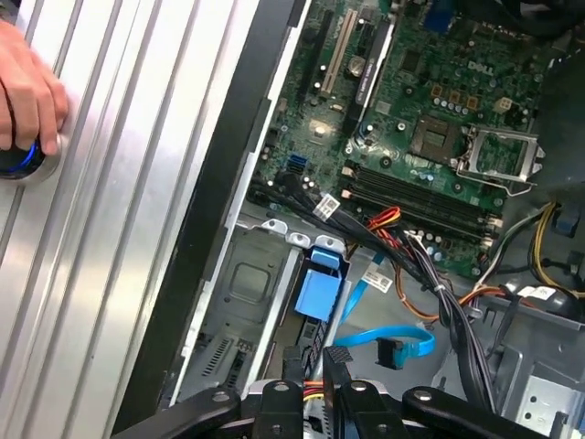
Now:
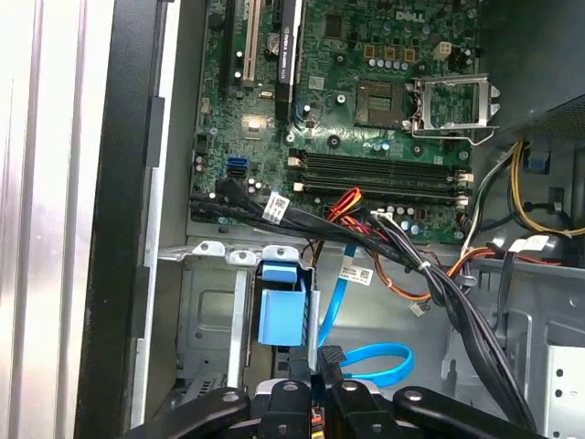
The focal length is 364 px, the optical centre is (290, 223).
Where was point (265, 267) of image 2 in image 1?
[315, 251]
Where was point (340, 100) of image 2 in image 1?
[400, 127]
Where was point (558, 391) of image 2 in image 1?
[528, 414]
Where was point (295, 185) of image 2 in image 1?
[344, 191]
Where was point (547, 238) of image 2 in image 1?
[553, 291]
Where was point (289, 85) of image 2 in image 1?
[362, 107]
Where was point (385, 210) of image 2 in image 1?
[416, 233]
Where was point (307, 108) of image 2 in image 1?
[370, 128]
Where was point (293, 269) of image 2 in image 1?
[337, 258]
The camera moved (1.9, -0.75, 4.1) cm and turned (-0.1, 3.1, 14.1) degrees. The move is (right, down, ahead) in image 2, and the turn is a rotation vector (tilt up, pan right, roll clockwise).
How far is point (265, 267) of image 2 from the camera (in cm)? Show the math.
In image 1: (315, 251)
Lens distortion: small
Corrected for the turn = (315, 251) rotated by (0.1, -3.1, -14.1) degrees = (301, 246)
Parallax in x = 301 − 265 = 36 px
Pixels from centre = 301 − 290 = 11 px
Depth = (focal length × move right − pixels from centre × move ahead) / parallax = (364 × 1.9 − 11 × 4.1) / 36 = (691.6 − 45.1) / 36 = 646.5 / 36 = 18.0 cm
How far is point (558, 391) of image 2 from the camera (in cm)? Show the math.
In image 1: (528, 414)
Lens distortion: small
Corrected for the turn = (528, 414) rotated by (0.1, -3.1, -14.1) degrees = (538, 347)
Parallax in y = 347 − 391 = -44 px
Pixels from centre = 347 − 223 = 124 px
Depth = (focal length × move down − pixels from centre × move ahead) / parallax = (364 × (-0.75) − 124 × 4.1) / (-44) = (-273 − 508.4) / (-44) = -781.4 / (-44) = 17.8 cm
